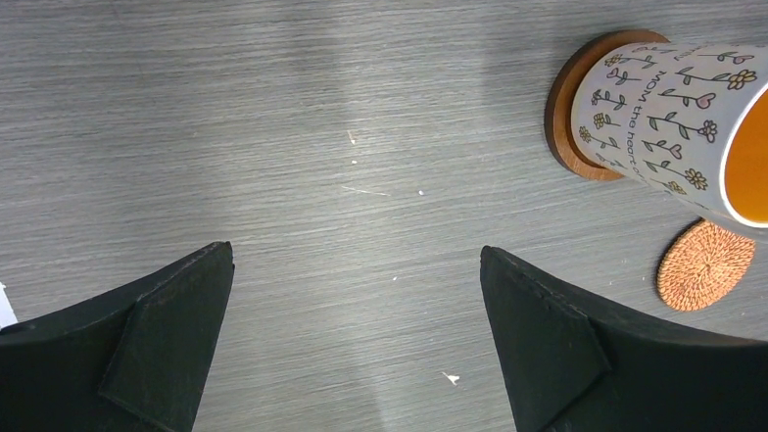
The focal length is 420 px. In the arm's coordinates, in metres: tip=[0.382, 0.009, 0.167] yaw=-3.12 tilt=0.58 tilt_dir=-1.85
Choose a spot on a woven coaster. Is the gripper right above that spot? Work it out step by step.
Woven coaster: at (706, 261)
Where the gripper would land: (317, 157)
Offset right in the picture ≈ 0.353 m
Offset up in the picture ≈ -0.111 m
Picture right, in the arm's axes = (cos(yaw), sin(yaw)) = (cos(-3.12), sin(-3.12)) = (-1.000, -0.022)
Picture up, in the arm's axes = (-sin(yaw), cos(yaw)) = (0.022, -1.000)
Move = offset right × picture right + offset up × picture up = 0.353 × (-1.000, -0.022) + (-0.111) × (0.022, -1.000) = (-0.355, 0.103) m
Target = tip + move = (0.382, 0.009) + (-0.355, 0.103) = (0.027, 0.112) m
Length of the move = √((-0.355)² + 0.103²) = 0.370 m
Lined up (within 0.02 m)? 0.370 ≥ 0.02, so no
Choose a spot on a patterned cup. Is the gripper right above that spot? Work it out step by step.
Patterned cup: at (666, 94)
Where the gripper would land: (317, 157)
Offset right in the picture ≈ 0.181 m
Offset up in the picture ≈ 0.047 m
Picture right, in the arm's axes = (cos(yaw), sin(yaw)) = (cos(-3.12), sin(-3.12)) = (-1.000, -0.022)
Picture up, in the arm's axes = (-sin(yaw), cos(yaw)) = (0.022, -1.000)
Move = offset right × picture right + offset up × picture up = 0.181 × (-1.000, -0.022) + 0.047 × (0.022, -1.000) = (-0.180, -0.051) m
Target = tip + move = (0.382, 0.009) + (-0.180, -0.051) = (0.202, -0.042) m
Length of the move = √((-0.180)² + (-0.051)²) = 0.187 m
Lined up (within 0.02 m)? 0.187 ≥ 0.02, so no
